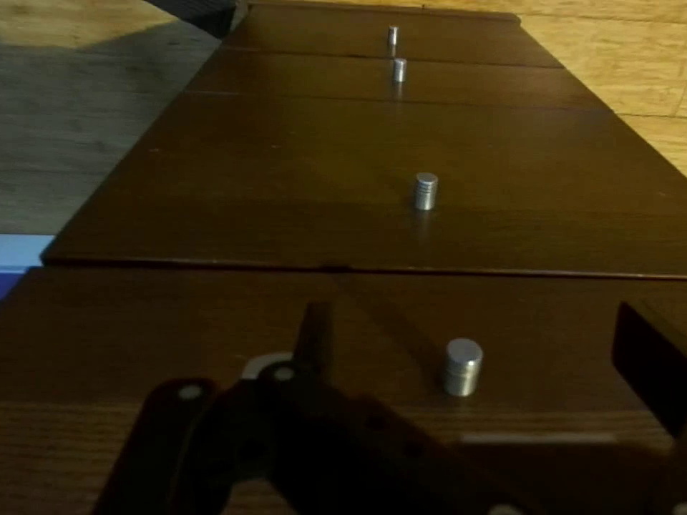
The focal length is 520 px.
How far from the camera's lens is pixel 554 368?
0.177 meters

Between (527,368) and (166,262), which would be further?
(166,262)

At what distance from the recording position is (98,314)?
0.196 m

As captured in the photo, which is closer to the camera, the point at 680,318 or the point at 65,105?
the point at 680,318

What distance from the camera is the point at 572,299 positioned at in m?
0.209

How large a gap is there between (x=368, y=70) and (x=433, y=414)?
0.385 m

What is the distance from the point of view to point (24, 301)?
0.203m

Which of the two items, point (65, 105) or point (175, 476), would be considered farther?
point (65, 105)

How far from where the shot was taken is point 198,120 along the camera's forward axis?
14.46 inches

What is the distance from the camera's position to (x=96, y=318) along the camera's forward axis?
0.194 metres

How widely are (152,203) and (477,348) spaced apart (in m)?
0.181

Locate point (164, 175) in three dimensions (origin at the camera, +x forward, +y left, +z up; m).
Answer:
(0.296, 0.098, 0.045)

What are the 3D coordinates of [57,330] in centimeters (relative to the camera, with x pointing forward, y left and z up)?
(18.9, 9.9, -2.5)

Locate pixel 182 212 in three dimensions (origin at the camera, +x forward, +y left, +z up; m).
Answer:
(0.263, 0.079, 0.022)

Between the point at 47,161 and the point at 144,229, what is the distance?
2.477 feet

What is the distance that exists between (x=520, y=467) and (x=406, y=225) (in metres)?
0.177

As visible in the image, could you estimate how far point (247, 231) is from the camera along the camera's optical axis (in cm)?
24.8

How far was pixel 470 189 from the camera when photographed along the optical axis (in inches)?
11.50

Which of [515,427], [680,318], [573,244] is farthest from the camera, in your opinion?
[573,244]

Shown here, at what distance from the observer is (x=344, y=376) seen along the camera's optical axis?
17.2cm

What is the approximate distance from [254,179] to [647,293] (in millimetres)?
204

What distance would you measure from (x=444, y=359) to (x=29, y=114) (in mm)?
881

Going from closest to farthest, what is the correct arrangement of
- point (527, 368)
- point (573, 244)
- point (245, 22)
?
point (527, 368), point (573, 244), point (245, 22)
